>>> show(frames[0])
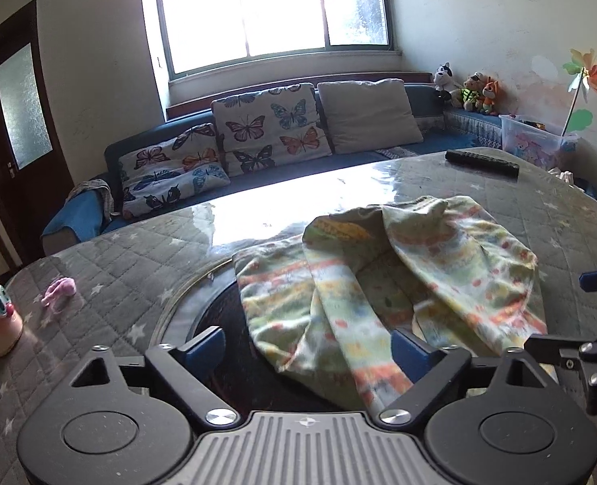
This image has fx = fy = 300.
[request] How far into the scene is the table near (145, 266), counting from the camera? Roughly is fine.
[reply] About 374 mm from the camera.
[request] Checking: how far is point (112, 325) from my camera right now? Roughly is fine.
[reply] Roughly 284 mm.
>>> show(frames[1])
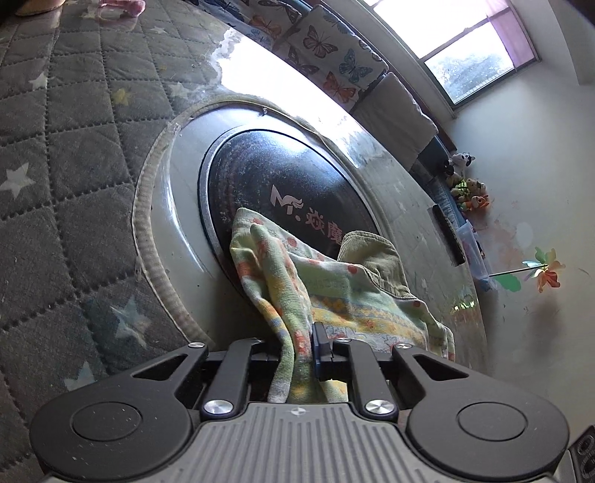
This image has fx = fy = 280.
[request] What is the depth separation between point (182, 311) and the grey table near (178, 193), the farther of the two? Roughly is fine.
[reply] The grey table near (178, 193) is farther by 30 mm.
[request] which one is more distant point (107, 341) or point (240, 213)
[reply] My answer is point (240, 213).
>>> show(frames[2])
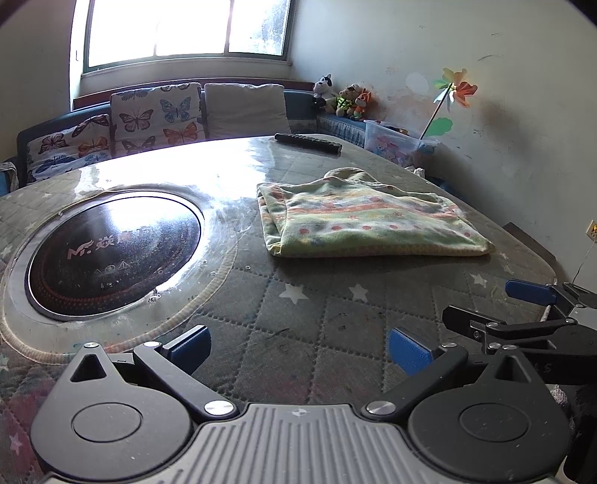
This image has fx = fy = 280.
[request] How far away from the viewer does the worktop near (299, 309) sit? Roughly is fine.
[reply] About 226 mm from the camera.
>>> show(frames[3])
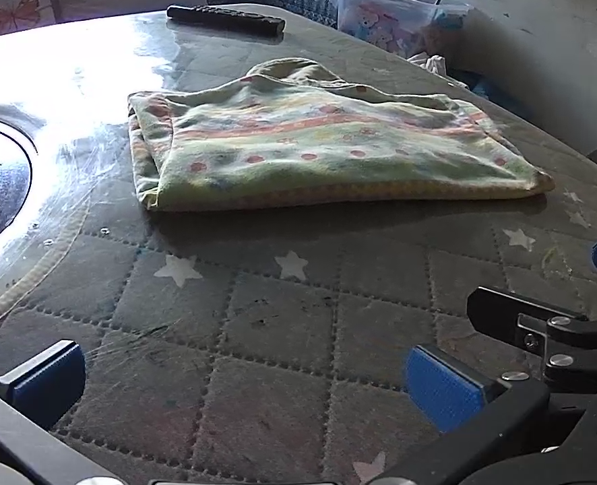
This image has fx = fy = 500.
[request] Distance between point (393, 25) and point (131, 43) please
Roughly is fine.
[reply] Roughly 1241 mm.
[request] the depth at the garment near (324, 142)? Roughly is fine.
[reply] Close to 336 mm.
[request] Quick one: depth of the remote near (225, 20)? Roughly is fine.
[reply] 635 mm, roughly.
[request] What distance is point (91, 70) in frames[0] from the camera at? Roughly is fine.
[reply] The depth is 1320 mm.
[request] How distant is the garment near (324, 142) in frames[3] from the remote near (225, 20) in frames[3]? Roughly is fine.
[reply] That's roughly 398 mm.
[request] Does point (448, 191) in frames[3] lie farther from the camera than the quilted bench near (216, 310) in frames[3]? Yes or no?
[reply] yes
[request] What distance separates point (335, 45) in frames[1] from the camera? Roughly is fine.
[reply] 1238 mm or so.
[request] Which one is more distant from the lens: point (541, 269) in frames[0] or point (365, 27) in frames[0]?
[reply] Point (365, 27) in frames[0], I'd say.
